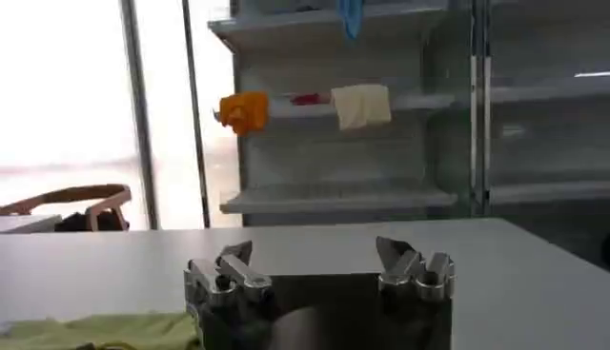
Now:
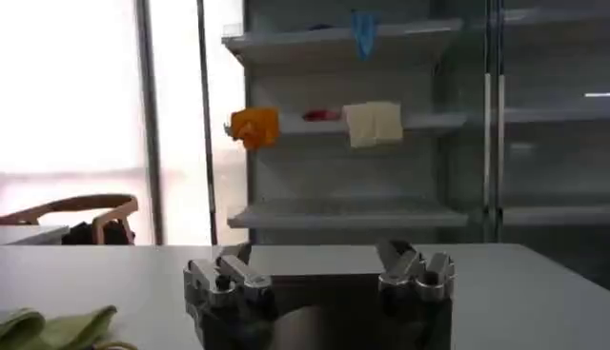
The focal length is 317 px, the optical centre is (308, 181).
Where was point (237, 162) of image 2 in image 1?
[229, 149]
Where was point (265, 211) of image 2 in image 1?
[258, 196]
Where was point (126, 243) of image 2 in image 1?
[120, 229]
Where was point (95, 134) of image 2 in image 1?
[84, 124]
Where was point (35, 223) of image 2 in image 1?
[28, 213]
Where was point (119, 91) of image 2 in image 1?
[106, 80]
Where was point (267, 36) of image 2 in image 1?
[254, 19]
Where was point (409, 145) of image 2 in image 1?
[398, 126]
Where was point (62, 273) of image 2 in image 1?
[56, 259]
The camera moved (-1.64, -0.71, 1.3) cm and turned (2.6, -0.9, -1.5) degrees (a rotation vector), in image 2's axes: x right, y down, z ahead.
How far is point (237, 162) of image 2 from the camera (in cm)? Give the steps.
In image 1: (229, 149)
Lens distortion: small
Corrected for the turn = (229, 149) rotated by (-2.6, 0.9, 1.5) degrees = (235, 162)
Disparity in x = 235 - 237 = -2 px, too small to triangulate
Depth ≈ 180.3 cm
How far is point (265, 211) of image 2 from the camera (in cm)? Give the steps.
In image 1: (258, 196)
Lens distortion: small
Corrected for the turn = (258, 196) rotated by (-2.6, 0.9, 1.5) degrees = (262, 209)
Disparity in x = 262 - 265 = -3 px, too small to triangulate
Depth ≈ 133.7 cm
